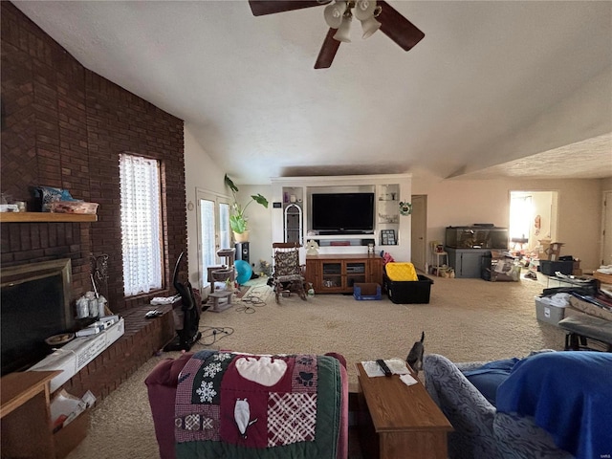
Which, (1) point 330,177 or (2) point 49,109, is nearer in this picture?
(2) point 49,109

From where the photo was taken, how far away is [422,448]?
114 cm

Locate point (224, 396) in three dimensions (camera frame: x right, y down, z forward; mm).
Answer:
(-332, 677, 1080)

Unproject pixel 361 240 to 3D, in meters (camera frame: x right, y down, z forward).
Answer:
(1.17, 0.23, 5.56)

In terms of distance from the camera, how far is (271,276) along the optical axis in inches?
226

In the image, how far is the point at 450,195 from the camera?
6250mm

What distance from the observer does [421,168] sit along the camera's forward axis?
5426mm

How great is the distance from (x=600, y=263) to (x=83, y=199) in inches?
378

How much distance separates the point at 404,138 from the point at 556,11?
2.12 meters

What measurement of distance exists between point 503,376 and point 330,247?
3.97m

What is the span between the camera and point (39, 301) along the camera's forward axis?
2.01 m

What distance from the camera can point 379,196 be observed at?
5.46 m

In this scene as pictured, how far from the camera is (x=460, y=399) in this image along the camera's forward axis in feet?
4.54

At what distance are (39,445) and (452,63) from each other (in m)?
4.43

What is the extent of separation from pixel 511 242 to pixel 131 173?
9.66 metres

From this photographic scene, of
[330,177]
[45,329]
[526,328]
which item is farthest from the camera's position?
[330,177]

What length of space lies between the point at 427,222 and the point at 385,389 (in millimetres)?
5629

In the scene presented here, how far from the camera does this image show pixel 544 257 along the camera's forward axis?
6453 mm

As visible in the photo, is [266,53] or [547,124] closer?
[266,53]

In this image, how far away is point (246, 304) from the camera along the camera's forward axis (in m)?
4.34

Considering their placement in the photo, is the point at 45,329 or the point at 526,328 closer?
the point at 45,329

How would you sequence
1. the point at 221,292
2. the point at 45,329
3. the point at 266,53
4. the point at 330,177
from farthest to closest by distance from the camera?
1. the point at 330,177
2. the point at 221,292
3. the point at 266,53
4. the point at 45,329

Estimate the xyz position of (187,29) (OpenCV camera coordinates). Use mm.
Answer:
(-1000, -1696, 2254)
